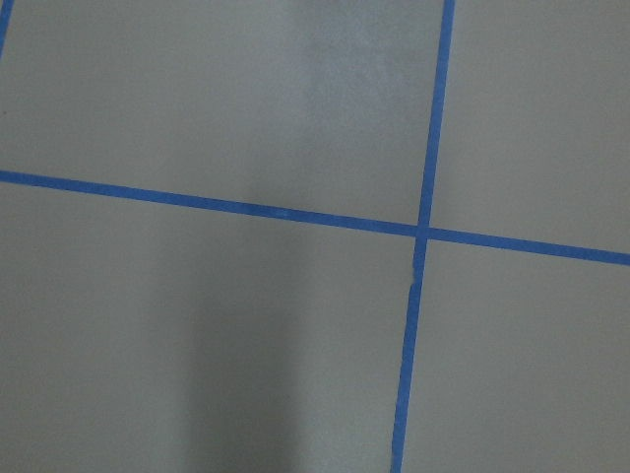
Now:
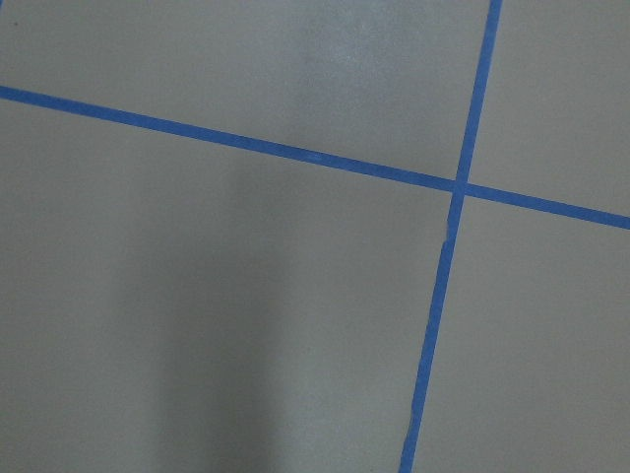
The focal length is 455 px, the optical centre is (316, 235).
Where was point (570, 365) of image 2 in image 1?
[545, 397]
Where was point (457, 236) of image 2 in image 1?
[424, 279]
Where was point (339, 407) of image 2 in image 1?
[321, 452]
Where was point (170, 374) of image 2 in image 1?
[159, 430]
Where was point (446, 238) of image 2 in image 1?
[413, 281]
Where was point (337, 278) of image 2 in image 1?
[311, 326]
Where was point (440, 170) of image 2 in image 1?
[404, 218]
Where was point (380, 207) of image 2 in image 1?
[348, 255]
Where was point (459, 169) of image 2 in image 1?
[420, 217]
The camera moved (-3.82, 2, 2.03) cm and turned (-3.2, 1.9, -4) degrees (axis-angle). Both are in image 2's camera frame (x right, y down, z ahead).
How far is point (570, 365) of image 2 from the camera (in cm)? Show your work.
Match in image 1: (545, 397)
Lens distortion: small
Without the rotation = (545, 397) rotated by (3.2, -1.9, 4) degrees = (512, 381)
Parallax in x = 512 - 570 = -58 px
Pixels from centre = 512 - 316 = 196 px
Depth = (focal length * move right - pixels from centre * move ahead) / parallax = (455 * (-3.82) - 196 * 2.03) / (-58) = (-1738.1 - 397.88) / (-58) = -2135.98 / (-58) = 36.8 cm
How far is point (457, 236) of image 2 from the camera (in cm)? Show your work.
Match in image 1: (424, 279)
Lens distortion: small
Without the rotation = (424, 279) rotated by (3.2, -1.9, 4) degrees = (405, 260)
Parallax in x = 405 - 457 = -52 px
Pixels from centre = 405 - 316 = 89 px
Depth = (focal length * move right - pixels from centre * move ahead) / parallax = (455 * (-3.82) - 89 * 2.03) / (-52) = (-1738.1 - 180.67) / (-52) = -1918.77 / (-52) = 36.9 cm
